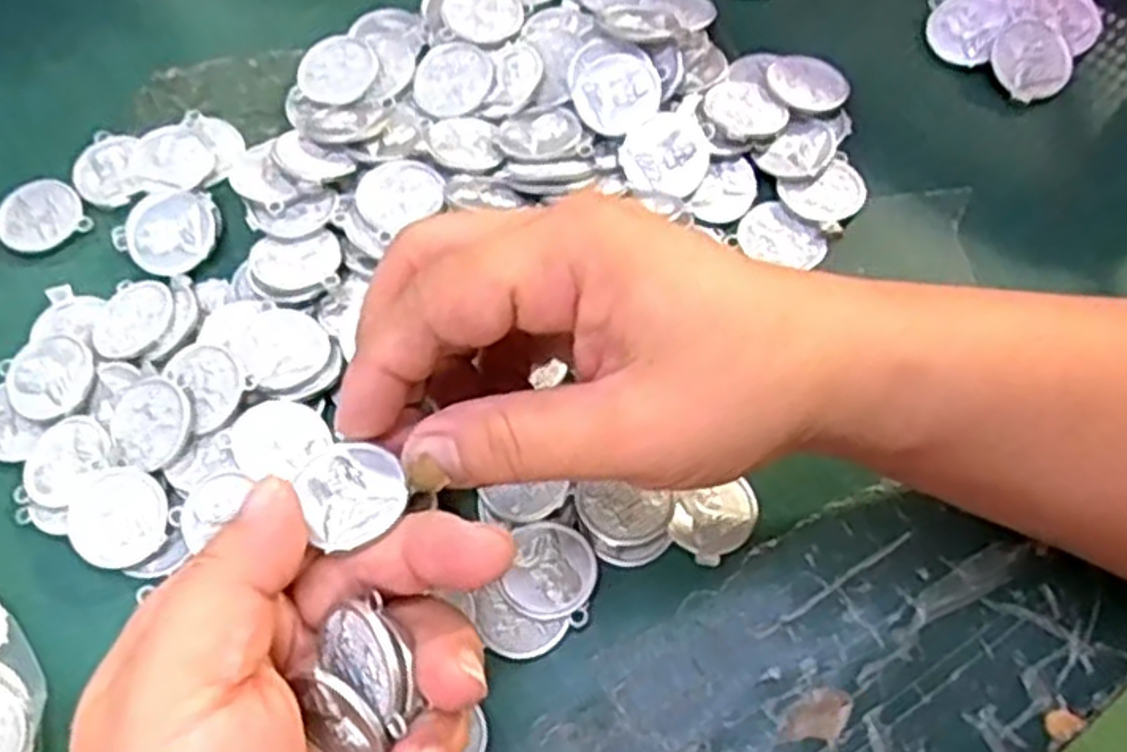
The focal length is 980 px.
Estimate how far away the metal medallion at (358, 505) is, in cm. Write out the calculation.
Edge pixels: (295, 492), (409, 492)
Real size ≈ 2.7 cm
Size in pixels = 409 - 295 = 114 px
Distance = focal length · real size / size in pixels = 980 · 2.7 / 114 = 23.2 cm
